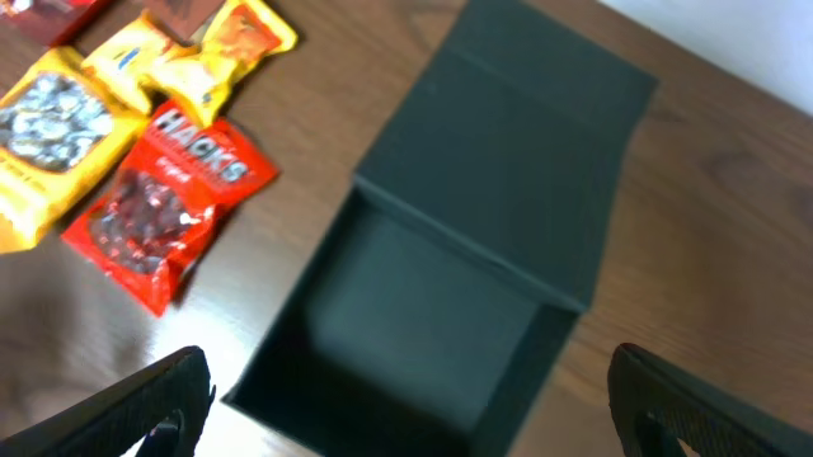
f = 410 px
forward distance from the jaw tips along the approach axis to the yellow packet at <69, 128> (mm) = 267
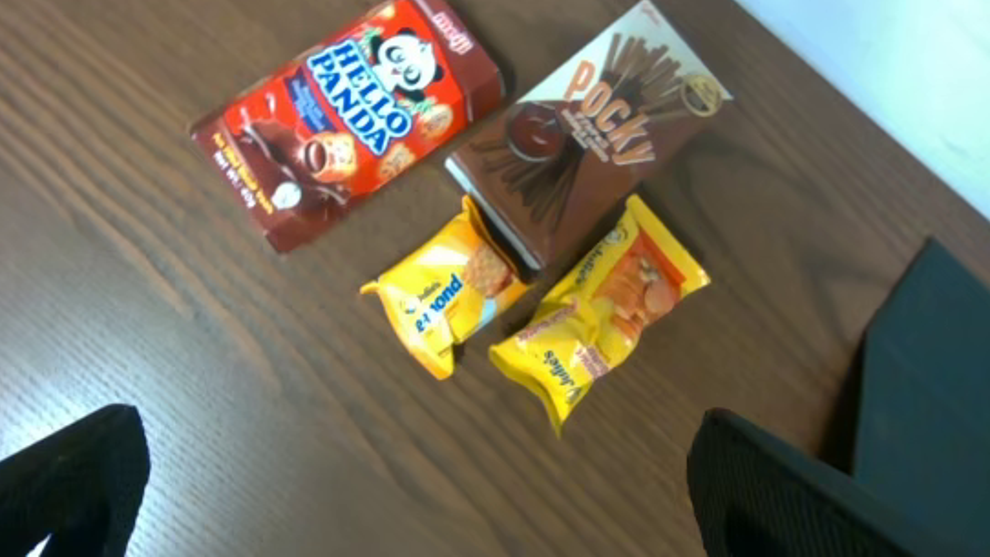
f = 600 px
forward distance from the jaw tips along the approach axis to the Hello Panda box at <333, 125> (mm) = 204
